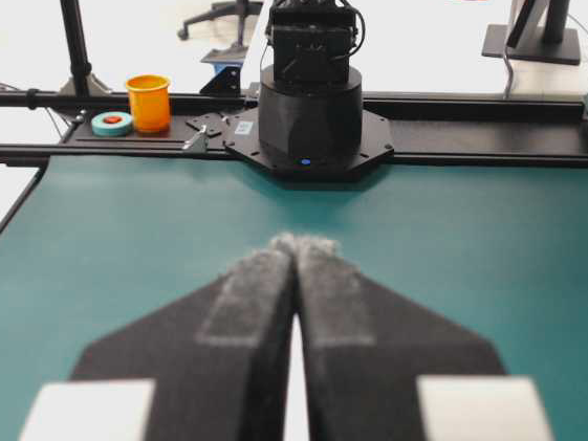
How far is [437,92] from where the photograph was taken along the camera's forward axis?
96.6cm

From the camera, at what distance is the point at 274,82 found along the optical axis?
772mm

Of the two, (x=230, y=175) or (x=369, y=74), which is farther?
(x=369, y=74)

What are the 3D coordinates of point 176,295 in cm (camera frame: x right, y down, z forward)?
(-1.9, 1.2, 11.3)

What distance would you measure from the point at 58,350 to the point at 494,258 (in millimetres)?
613

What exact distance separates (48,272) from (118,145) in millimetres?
266

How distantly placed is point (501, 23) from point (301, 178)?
0.83 meters

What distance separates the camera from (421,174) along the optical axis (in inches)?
31.75

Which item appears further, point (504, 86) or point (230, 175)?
point (504, 86)

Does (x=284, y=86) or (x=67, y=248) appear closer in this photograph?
(x=67, y=248)

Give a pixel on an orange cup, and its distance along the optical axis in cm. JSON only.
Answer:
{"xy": [148, 102], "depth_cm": 88.3}

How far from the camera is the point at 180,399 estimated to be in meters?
0.09

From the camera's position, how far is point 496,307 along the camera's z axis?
0.59 meters

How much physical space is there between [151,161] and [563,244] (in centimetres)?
47.2

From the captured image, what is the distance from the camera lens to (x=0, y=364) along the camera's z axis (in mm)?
522

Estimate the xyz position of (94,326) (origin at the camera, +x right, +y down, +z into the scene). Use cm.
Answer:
(-2.8, 1.5, 9.7)

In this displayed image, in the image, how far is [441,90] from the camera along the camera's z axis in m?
1.05

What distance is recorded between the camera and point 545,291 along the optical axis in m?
0.61
